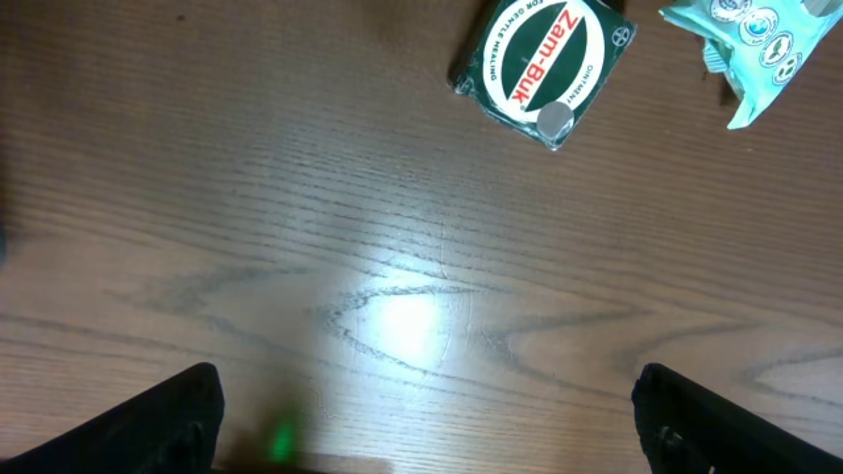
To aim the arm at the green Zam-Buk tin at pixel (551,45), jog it 5.6 centimetres to the right and 6.6 centimetres up.
